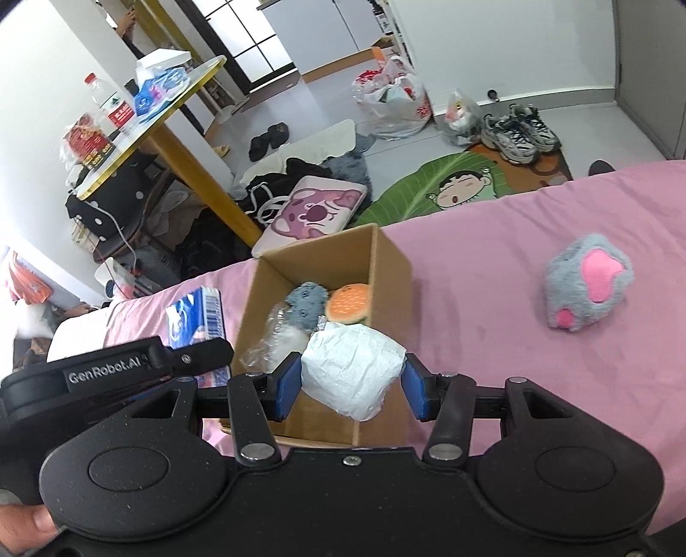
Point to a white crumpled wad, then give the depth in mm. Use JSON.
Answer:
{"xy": [351, 372], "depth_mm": 126}

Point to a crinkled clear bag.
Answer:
(274, 339)

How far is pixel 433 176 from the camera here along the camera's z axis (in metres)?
1.056

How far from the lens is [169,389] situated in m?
0.078

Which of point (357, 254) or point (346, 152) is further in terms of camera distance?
point (346, 152)

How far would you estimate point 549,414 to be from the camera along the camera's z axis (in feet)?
0.230

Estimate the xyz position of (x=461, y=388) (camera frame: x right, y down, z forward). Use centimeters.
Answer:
(3.2, 3.1, 8.7)

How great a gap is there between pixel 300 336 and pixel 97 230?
4.118ft

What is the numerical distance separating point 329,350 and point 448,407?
0.064m

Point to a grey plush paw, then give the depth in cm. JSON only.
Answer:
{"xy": [587, 286], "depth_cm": 21.9}

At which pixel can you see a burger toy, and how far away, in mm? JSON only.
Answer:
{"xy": [347, 302], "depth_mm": 328}

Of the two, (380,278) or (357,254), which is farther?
(357,254)

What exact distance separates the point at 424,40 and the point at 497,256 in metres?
1.015

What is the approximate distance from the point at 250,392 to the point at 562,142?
1280 mm

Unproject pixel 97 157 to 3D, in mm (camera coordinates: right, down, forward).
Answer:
(-661, -327, 583)

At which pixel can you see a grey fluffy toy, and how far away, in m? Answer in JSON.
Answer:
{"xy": [307, 300], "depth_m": 0.369}

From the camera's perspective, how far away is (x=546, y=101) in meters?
0.989

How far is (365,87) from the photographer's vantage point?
1.159 m

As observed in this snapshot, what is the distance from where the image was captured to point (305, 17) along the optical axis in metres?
1.602

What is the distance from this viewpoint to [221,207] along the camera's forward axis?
3.162 ft

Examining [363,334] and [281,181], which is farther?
[281,181]

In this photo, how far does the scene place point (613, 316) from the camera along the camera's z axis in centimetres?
23.7
